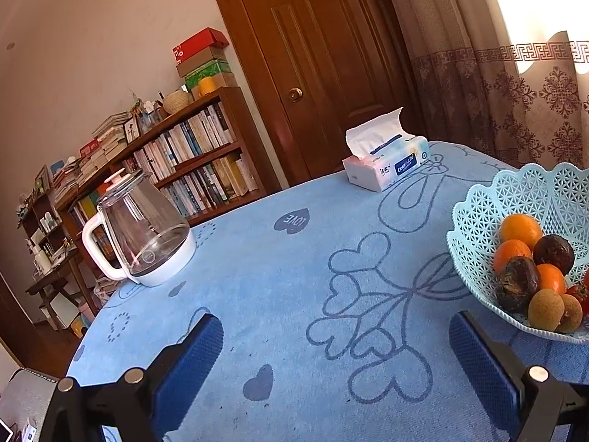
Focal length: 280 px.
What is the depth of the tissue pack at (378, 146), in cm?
44.7
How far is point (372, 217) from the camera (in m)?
0.378
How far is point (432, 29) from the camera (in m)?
0.786
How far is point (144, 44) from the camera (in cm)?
100.9
